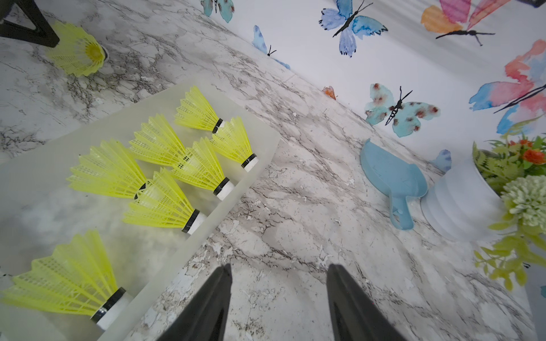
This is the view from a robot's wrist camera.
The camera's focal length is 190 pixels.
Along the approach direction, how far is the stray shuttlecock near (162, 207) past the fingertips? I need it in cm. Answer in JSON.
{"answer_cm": 9.1}
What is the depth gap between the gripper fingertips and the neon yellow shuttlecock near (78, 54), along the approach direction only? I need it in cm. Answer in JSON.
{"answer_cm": 23.1}
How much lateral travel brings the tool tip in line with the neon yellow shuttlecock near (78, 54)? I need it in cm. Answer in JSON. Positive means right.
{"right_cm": -26.8}
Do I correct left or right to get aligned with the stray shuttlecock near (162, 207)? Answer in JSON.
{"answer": "left"}
